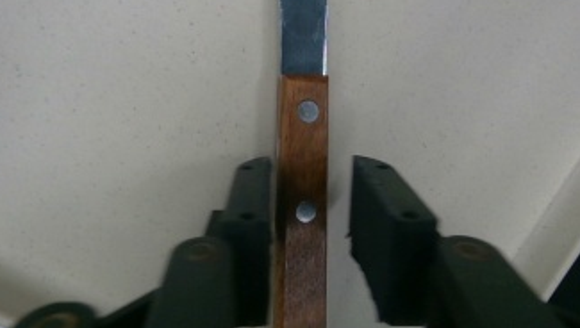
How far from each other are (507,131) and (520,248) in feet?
0.15

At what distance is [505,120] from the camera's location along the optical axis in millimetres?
140

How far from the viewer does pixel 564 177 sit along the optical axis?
0.495ft

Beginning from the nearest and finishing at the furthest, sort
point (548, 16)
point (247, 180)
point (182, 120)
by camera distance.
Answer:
point (247, 180)
point (182, 120)
point (548, 16)

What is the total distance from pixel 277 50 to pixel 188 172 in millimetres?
43

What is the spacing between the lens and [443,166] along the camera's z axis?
137mm

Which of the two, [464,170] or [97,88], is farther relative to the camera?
[464,170]

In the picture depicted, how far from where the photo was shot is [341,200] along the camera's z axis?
11.8 centimetres

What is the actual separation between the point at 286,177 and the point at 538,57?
10.9 cm

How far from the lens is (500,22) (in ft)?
0.44

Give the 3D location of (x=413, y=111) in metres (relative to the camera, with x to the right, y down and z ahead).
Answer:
(0.041, -0.018, 0.130)

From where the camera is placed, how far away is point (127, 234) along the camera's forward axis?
0.11 meters

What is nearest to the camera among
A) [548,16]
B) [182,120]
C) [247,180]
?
[247,180]

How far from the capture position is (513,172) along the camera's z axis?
145 mm

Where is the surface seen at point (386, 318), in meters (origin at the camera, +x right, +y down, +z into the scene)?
(0.019, 0.030, 0.076)

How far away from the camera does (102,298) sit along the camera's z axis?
0.358 ft

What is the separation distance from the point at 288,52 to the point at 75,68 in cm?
5.7

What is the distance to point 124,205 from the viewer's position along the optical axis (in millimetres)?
108

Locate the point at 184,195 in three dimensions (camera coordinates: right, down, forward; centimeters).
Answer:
(-3.1, 0.9, 11.3)

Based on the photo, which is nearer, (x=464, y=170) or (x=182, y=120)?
(x=182, y=120)

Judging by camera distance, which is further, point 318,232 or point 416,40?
point 416,40

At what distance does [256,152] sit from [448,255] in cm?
6.6
